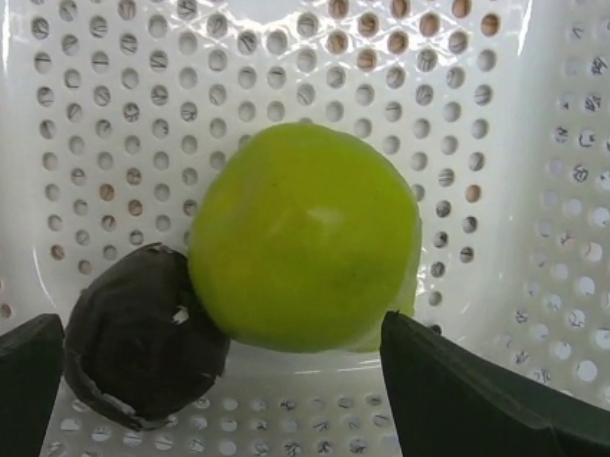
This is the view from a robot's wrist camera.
**Hooking the dark round fruit @ <147, 351> and towing it rightward across the picture would take it which way, away from the centre or toward the centre?**
Toward the centre.

**A mislabeled point sits on the dark round fruit @ <147, 351> although it was supposed to mark the green fruit @ <304, 253>. Is the mistake an offset to the left or right?**
Left.

